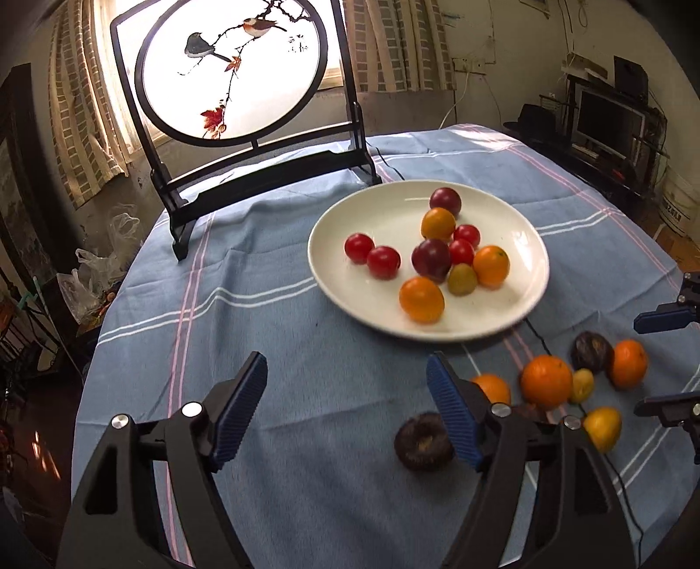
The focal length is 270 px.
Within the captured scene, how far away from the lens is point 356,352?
21.6cm

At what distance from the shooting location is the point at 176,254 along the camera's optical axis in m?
0.367

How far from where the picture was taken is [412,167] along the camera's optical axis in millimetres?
462

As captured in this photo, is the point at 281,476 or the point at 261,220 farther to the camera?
the point at 261,220

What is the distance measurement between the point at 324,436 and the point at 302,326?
0.104 metres

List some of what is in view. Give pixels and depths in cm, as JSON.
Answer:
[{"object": "glossy white glazed ceramic plate", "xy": [531, 245], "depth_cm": 23.9}, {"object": "red cherry tomatoes", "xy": [383, 262], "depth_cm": 24.8}]

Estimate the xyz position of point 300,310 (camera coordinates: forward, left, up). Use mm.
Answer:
(258, 44, -21)

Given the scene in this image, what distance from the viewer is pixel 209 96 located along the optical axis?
284 millimetres

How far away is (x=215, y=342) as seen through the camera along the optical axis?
0.222 m

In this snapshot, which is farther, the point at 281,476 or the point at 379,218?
the point at 379,218

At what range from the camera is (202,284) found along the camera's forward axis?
0.307 metres

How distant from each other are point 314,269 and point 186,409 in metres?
0.184

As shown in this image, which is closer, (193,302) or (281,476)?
(281,476)

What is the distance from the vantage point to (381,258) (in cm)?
24.8

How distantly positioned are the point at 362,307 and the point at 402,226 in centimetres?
13.7

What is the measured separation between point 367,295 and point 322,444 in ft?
0.450

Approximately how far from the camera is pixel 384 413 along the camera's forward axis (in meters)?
0.175

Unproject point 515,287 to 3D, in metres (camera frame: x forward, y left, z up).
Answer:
(0.226, -0.165, 0.001)
